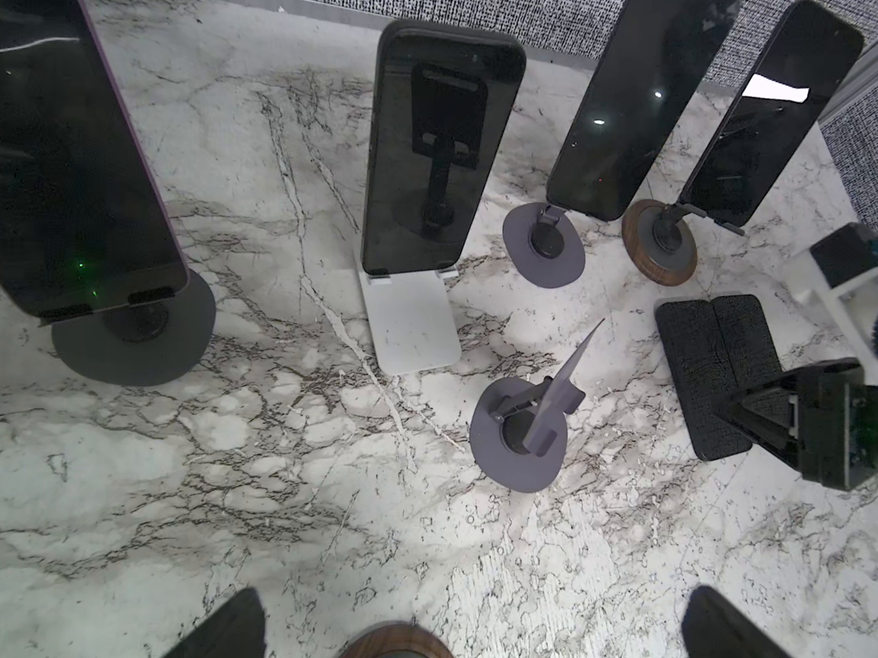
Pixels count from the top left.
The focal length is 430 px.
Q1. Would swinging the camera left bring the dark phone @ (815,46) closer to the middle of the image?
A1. no

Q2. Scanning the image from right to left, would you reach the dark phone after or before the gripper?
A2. before

